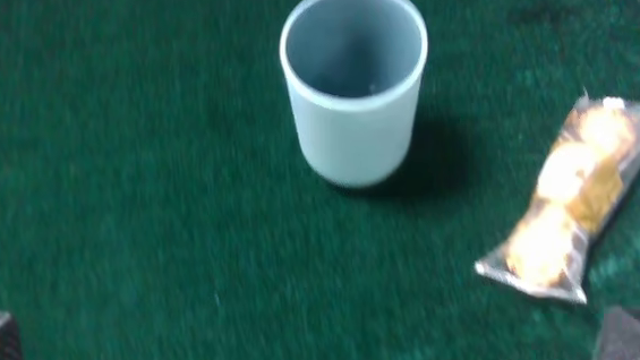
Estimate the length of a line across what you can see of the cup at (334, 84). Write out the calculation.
Actual span ≈ 6.4 cm
Edge pixels: (288, 84), (419, 84)
Span in the image = 419 - 288 = 131 px
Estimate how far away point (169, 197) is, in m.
0.429
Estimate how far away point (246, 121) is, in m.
0.446
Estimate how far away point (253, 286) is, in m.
0.399
